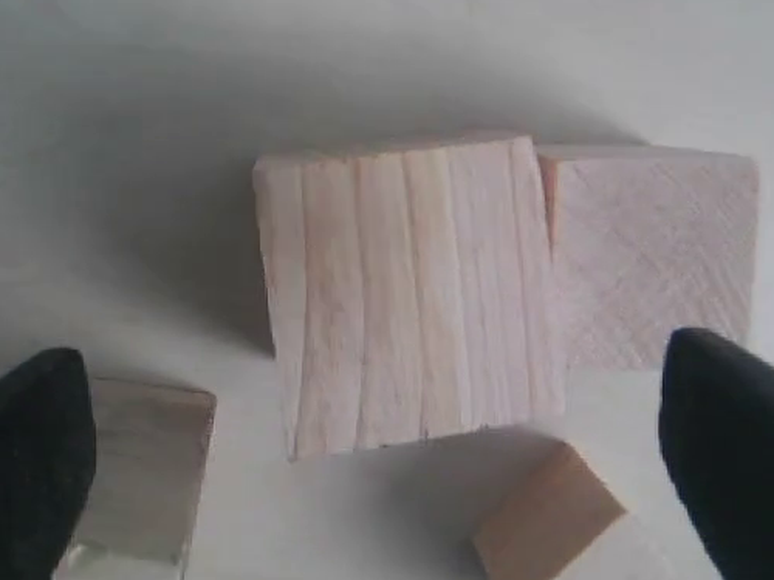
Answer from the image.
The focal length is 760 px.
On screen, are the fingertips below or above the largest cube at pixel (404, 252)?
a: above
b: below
b: below
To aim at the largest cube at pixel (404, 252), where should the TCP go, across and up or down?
Right: 0.3 inches, then up: 0.2 inches.
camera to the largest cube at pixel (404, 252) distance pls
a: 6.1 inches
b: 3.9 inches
a: 6.1 inches
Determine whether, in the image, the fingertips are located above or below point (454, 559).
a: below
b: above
b: above
